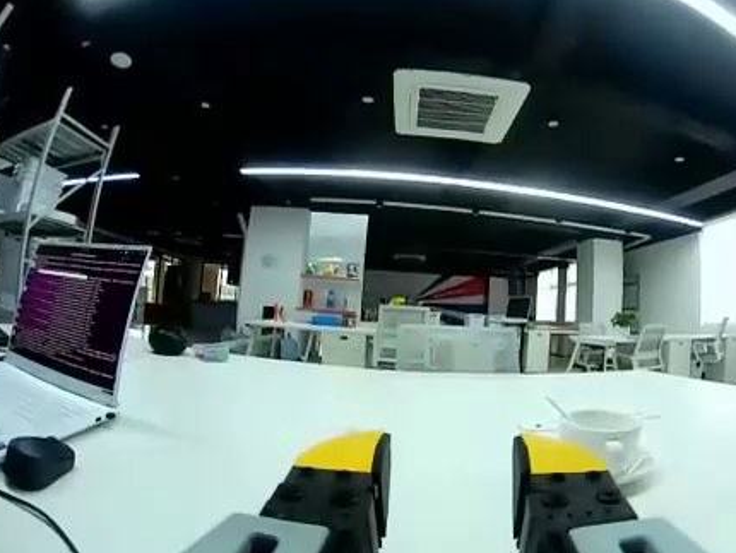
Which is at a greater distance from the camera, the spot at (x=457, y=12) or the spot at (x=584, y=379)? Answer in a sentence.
The spot at (x=457, y=12) sits farther back.

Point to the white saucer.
(x=630, y=473)

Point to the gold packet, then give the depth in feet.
I don't see a gold packet.

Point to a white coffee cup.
(x=606, y=432)

